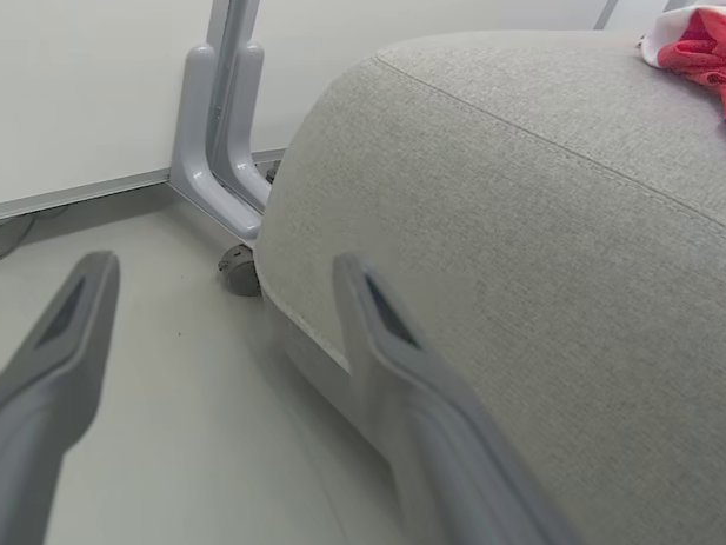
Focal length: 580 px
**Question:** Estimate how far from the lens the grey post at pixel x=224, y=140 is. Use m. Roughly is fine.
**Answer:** Looks like 0.74 m.

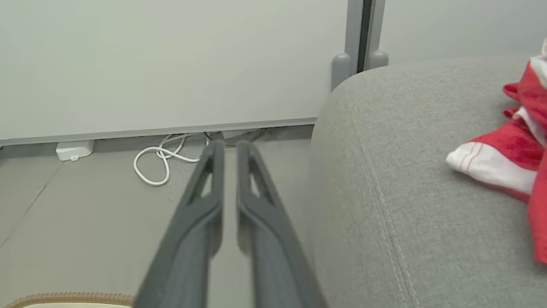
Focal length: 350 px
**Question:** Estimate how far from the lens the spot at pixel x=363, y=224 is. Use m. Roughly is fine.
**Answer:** Looks like 0.31 m.

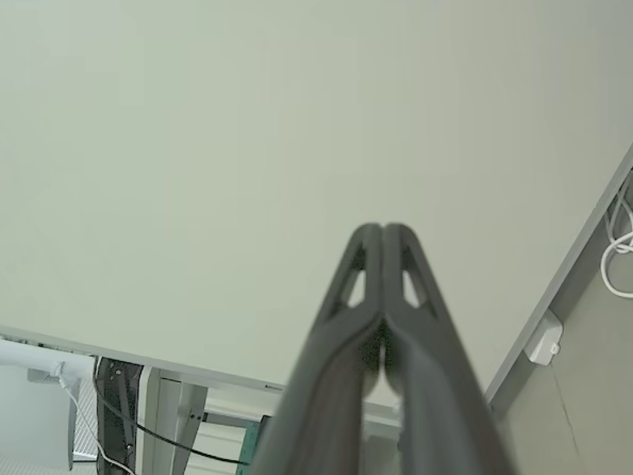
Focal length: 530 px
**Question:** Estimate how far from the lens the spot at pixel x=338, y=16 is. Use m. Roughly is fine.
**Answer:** Looks like 0.67 m.

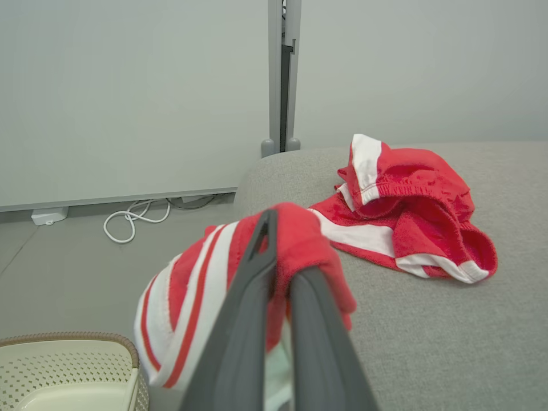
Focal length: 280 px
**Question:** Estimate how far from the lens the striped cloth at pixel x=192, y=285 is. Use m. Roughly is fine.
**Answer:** Looks like 0.11 m.

